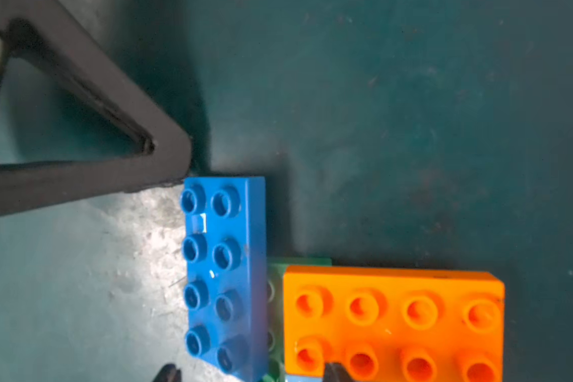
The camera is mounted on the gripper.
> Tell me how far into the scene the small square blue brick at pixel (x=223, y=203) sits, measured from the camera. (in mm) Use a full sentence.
From the lens, the small square blue brick at pixel (x=223, y=203) is about 120 millimetres away.
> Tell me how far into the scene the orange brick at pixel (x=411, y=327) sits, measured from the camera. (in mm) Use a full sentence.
From the lens, the orange brick at pixel (x=411, y=327) is about 102 millimetres away.
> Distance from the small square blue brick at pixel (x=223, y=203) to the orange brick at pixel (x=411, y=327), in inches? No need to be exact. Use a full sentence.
The vector from the orange brick at pixel (x=411, y=327) to the small square blue brick at pixel (x=223, y=203) has a length of 3 inches.
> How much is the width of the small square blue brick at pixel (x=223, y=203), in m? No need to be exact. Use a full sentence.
The estimated width of the small square blue brick at pixel (x=223, y=203) is 0.03 metres.
